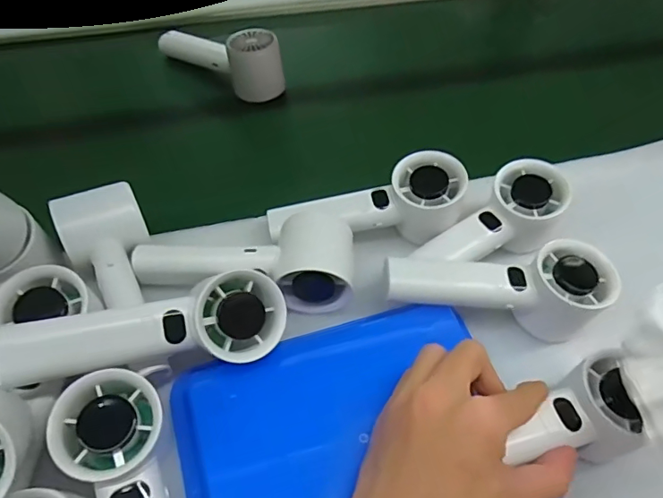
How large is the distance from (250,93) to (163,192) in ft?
0.520

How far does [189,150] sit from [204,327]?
363 millimetres

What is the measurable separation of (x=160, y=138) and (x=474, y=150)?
1.569ft

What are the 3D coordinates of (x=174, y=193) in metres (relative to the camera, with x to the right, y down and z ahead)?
(-0.188, -0.066, 0.604)

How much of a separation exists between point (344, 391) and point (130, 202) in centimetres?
21.6

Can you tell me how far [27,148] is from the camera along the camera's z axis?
47.7 centimetres

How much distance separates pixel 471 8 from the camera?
737 millimetres

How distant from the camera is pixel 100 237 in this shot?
36.1 cm

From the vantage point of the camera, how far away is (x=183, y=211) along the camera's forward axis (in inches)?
24.08

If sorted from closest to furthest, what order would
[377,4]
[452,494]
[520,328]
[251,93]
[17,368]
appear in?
[452,494] < [17,368] < [520,328] < [251,93] < [377,4]

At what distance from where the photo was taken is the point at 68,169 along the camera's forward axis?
51.0 cm

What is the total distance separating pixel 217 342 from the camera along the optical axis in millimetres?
314

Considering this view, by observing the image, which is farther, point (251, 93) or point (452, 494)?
point (251, 93)

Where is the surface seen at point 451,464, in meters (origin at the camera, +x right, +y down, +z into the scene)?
(0.057, 0.103, 0.241)

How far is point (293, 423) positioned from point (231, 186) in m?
0.393

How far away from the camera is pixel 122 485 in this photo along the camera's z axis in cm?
27.0

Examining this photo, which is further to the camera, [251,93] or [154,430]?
[251,93]

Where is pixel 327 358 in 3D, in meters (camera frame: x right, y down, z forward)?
(-0.002, 0.072, 0.331)

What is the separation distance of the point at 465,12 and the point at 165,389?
2.201 feet

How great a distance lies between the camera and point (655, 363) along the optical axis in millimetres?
268

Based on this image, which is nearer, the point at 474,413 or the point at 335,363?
the point at 474,413

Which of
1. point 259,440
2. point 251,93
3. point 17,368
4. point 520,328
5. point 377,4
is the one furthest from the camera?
point 377,4

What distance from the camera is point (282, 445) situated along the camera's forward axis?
1.007ft
